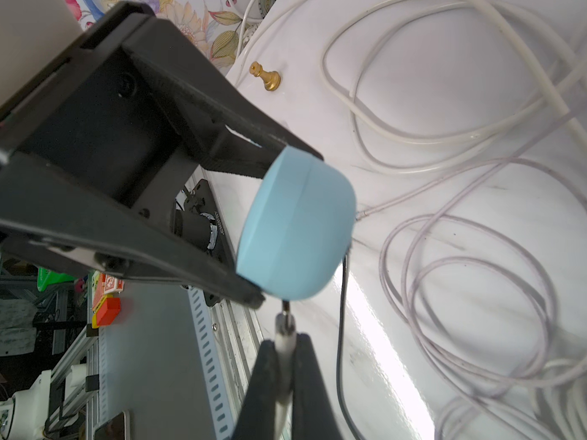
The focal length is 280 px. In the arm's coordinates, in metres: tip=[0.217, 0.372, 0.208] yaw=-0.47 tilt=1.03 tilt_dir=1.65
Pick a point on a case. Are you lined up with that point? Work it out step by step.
Case: pixel (297, 225)
Going straight down, the gripper lands at: (425, 333)
Offset right in the picture: about 0.028 m (measured in the arm's xy plane; from this camera angle, the point appears left of the landing spot)
Offset up in the picture: about 0.033 m
Picture right, in the arm's axes = (cos(yaw), sin(yaw)) = (cos(-0.47), sin(-0.47)) = (0.892, -0.453)
Picture up, in the arm's axes = (-sin(yaw), cos(yaw)) = (0.453, 0.892)
Move = offset right * picture right + offset up * picture up = 0.028 * (0.892, -0.453) + 0.033 * (0.453, 0.892) = (0.040, 0.017) m
Goal = tip + move = (0.217, 0.372) + (0.040, 0.017) = (0.257, 0.389) m
Length of the move = sqrt(0.040^2 + 0.017^2) = 0.043 m
Lined up (within 0.02 m)? 0.043 >= 0.02, so no
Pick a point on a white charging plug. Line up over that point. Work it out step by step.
White charging plug: pixel (285, 324)
Going straight down, the gripper lands at: (425, 333)
Offset right in the picture: about 0.012 m (measured in the arm's xy plane; from this camera angle, the point appears left of the landing spot)
Offset up in the picture: about 0.010 m
Picture right, in the arm's axes = (cos(yaw), sin(yaw)) = (cos(-0.47), sin(-0.47)) = (0.892, -0.453)
Picture up, in the arm's axes = (-sin(yaw), cos(yaw)) = (0.453, 0.892)
Move = offset right * picture right + offset up * picture up = 0.012 * (0.892, -0.453) + 0.010 * (0.453, 0.892) = (0.015, 0.003) m
Goal = tip + move = (0.217, 0.372) + (0.015, 0.003) = (0.232, 0.375) m
Length of the move = sqrt(0.015^2 + 0.003^2) = 0.015 m
Lined up already (within 0.02 m)? 0.015 < 0.02, so yes
